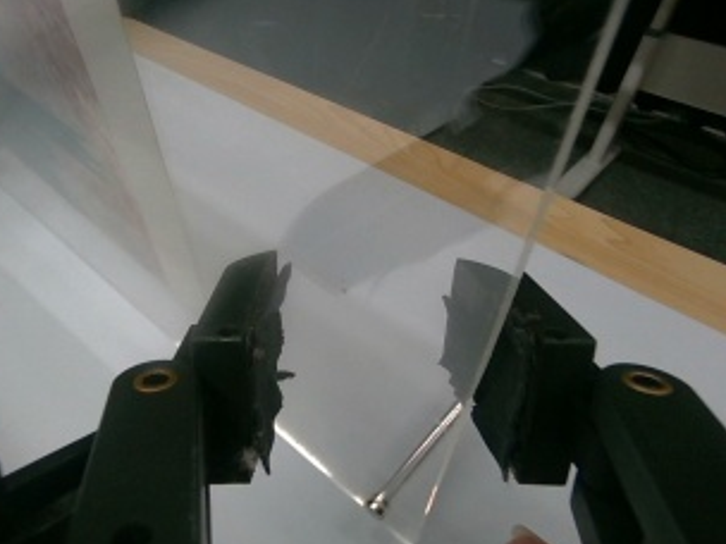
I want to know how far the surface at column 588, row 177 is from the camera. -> 153.9 centimeters
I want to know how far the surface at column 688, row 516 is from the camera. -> 5.2 centimeters
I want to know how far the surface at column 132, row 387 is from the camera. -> 6.6 centimeters
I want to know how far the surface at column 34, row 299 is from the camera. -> 23.6 centimeters
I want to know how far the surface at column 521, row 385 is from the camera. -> 7.8 centimeters
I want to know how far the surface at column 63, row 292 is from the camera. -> 24.1 centimeters
